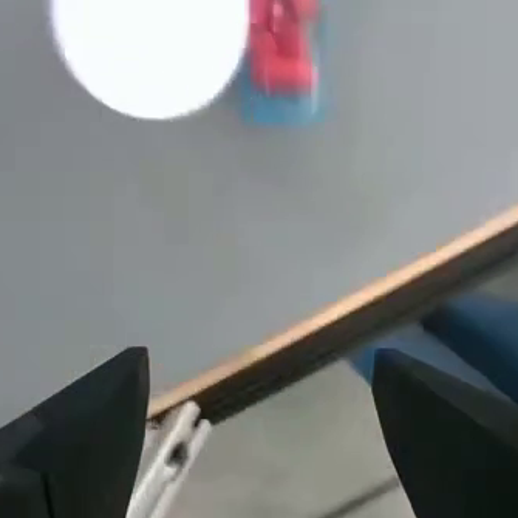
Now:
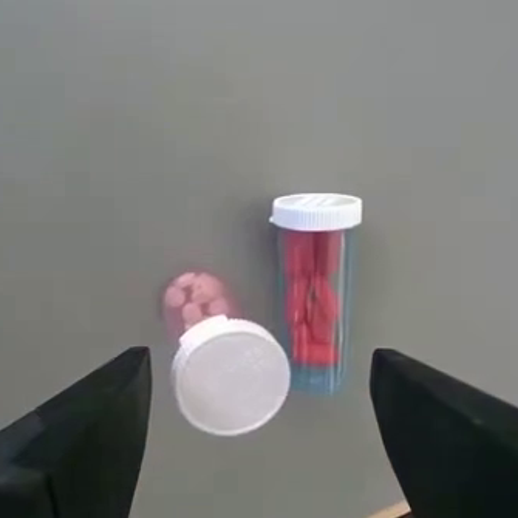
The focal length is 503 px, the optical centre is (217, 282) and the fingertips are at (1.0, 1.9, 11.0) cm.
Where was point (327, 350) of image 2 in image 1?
[298, 64]
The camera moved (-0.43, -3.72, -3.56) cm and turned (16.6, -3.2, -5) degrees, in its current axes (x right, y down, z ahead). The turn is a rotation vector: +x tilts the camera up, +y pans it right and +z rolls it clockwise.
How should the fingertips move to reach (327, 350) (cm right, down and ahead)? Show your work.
Same point in image 1: (298, 64)
Lens distortion: small
With the camera's turn undone = (298, 64) rotated by (-16.6, 3.2, 5) degrees = (332, 229)
Shift in y = 229 - 350 = -121 px
Pixels from centre = 229 - 282 = -53 px
Depth = (focal length * move down - pixels from centre * move ahead) / shift = (503 * (-3.72) - (-53) * (-3.56)) / (-121) = (-1871.16 - 188.68) / (-121) = -2059.84 / (-121) = 17.0 cm
Right of the camera = (x - centre x) * depth / focal length = (327 - 217) * 17.0 / 503 = 3.7 cm
Down from the camera = (y - centre y) * depth / focal length = (350 - 282) * 17.0 / 503 = 2.3 cm
From the fingertips = (right, down, depth) - fingertips = (3.7, 2.3, 17.0) - (1.0, 1.9, 11.0) = (2.7, 0.4, 6.0) cm
Between the fingers? no
